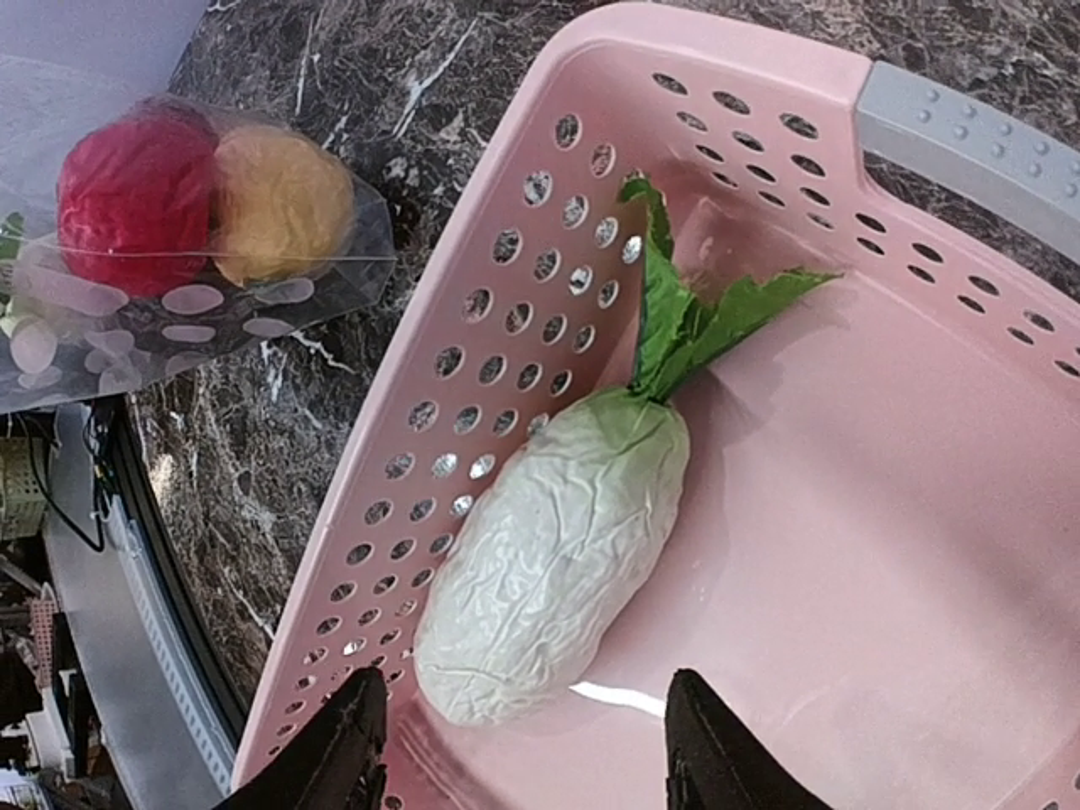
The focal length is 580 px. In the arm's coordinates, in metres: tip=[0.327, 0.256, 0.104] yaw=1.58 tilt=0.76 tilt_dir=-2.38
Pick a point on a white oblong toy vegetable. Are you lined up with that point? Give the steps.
White oblong toy vegetable: at (564, 539)
Going straight down, the gripper lands at: (682, 594)
Gap right in the picture ≈ -0.016 m
Gap up in the picture ≈ 0.022 m
Picture right, in the arm's axes = (cos(yaw), sin(yaw)) = (cos(1.58), sin(1.58)) = (-0.009, 1.000)
Picture up, in the arm's axes = (-sin(yaw), cos(yaw)) = (-1.000, -0.009)
Move = gap right × picture right + gap up × picture up = -0.016 × (-0.009, 1.000) + 0.022 × (-1.000, -0.009) = (-0.022, -0.016) m
New position = tip + move = (0.327, 0.256) + (-0.022, -0.016) = (0.305, 0.240) m
Length of the move = √((-0.022)² + (-0.016)²) = 0.027 m
Lined up (within 0.02 m)? 0.027 ≥ 0.02, so no
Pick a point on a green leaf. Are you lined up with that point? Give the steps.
Green leaf: at (684, 333)
Going straight down, the gripper lands at: (682, 594)
Gap right in the picture ≈ 0.012 m
Gap up in the picture ≈ 0.073 m
Picture right, in the arm's axes = (cos(yaw), sin(yaw)) = (cos(1.58), sin(1.58)) = (-0.009, 1.000)
Picture up, in the arm's axes = (-sin(yaw), cos(yaw)) = (-1.000, -0.009)
Move = gap right × picture right + gap up × picture up = 0.012 × (-0.009, 1.000) + 0.073 × (-1.000, -0.009) = (-0.073, 0.011) m
New position = tip + move = (0.327, 0.256) + (-0.073, 0.011) = (0.254, 0.267) m
Length of the move = √((-0.073)² + 0.011²) = 0.074 m
Lined up (within 0.02 m)? 0.074 ≥ 0.02, so no
